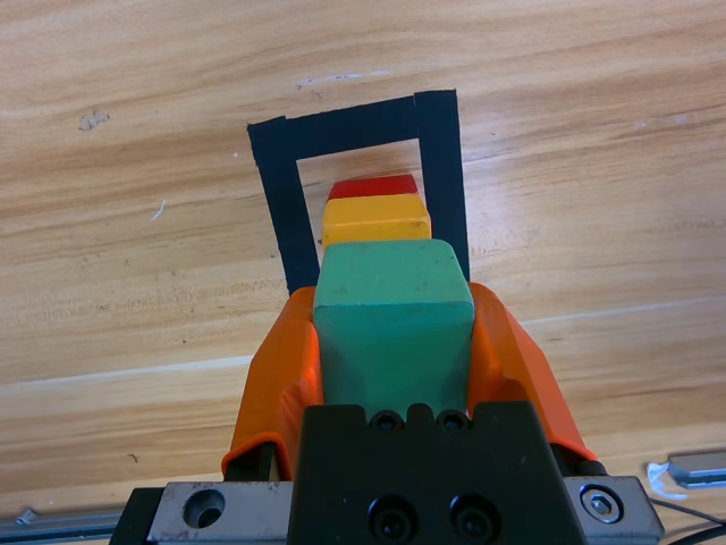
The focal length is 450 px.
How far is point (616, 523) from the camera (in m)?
0.07
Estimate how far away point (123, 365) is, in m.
0.28
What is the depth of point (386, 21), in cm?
20.0
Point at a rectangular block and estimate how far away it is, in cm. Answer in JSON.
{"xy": [394, 305], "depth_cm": 11.4}
